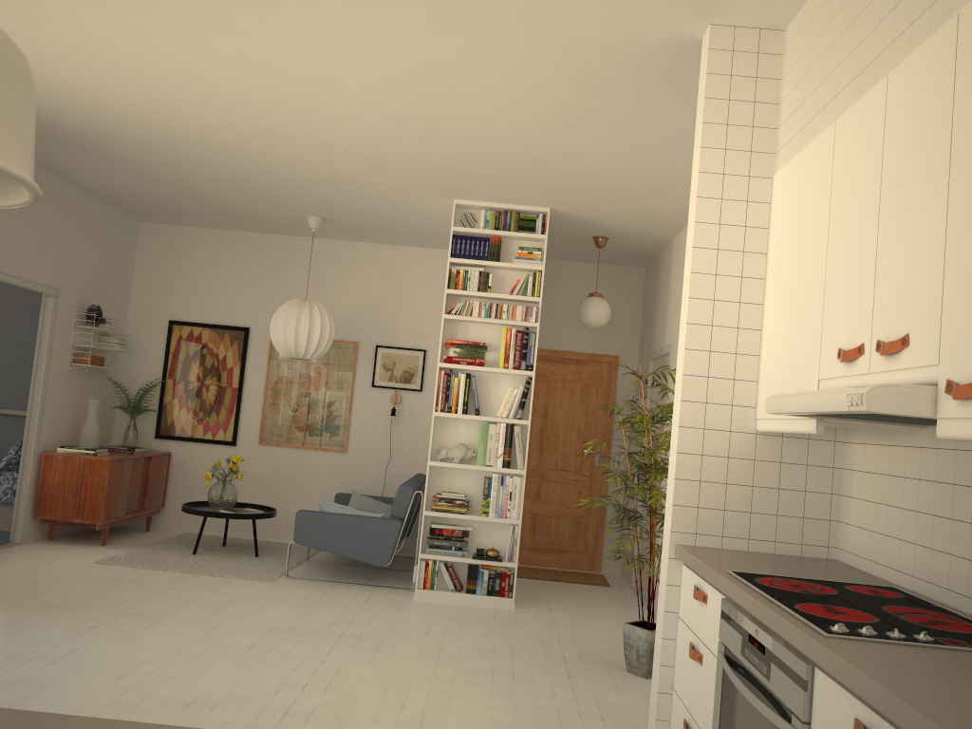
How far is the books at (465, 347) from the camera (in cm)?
623.3
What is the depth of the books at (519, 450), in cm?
616.6
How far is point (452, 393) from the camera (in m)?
6.175
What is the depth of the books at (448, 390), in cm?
619.3
